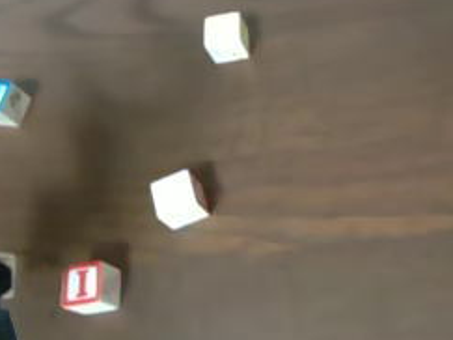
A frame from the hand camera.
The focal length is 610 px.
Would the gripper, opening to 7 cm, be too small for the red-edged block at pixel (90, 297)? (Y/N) N.
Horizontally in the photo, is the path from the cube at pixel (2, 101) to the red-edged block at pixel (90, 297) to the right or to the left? right
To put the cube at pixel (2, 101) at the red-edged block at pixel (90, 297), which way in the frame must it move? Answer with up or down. down
